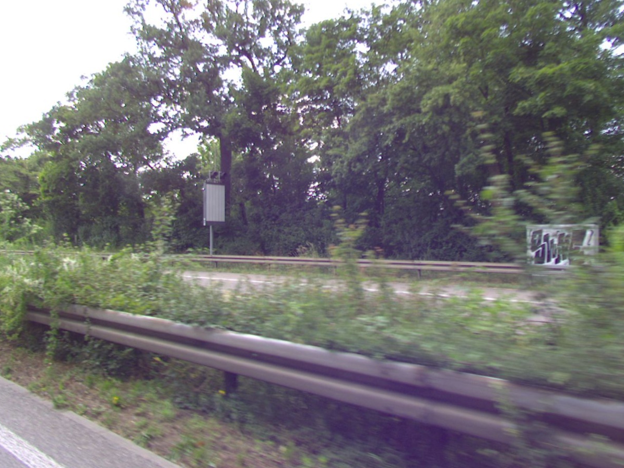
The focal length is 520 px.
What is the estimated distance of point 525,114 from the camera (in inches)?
724

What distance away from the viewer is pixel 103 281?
5991 millimetres

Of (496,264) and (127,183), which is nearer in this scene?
(496,264)

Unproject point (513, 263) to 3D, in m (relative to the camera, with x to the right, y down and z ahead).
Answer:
(6.40, 0.90, 16.39)

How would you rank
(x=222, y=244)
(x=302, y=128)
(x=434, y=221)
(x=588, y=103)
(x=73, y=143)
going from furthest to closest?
(x=73, y=143)
(x=222, y=244)
(x=302, y=128)
(x=434, y=221)
(x=588, y=103)

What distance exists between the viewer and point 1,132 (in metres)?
60.3

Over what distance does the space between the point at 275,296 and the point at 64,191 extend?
31.1 m

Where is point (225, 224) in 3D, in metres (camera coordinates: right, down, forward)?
(-5.08, -0.51, 30.80)

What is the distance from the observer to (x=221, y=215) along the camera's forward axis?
97.5 ft

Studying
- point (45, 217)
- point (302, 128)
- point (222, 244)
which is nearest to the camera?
point (302, 128)

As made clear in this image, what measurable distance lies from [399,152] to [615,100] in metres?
7.61

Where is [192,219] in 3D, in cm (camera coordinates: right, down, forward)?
(-759, -91, 3353)

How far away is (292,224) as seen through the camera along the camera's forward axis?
28.0 m

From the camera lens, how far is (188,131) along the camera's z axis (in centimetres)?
2860

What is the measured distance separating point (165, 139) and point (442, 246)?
708 inches

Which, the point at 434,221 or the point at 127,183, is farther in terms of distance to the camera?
the point at 127,183

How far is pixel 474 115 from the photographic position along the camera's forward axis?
1701 cm

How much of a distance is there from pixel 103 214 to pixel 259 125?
2535 cm

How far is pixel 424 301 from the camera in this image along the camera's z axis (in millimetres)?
12947

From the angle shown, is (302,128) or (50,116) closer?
(302,128)

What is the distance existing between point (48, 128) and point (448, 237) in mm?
32129

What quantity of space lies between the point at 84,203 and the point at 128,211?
641cm

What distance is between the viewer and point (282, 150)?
27.9 meters
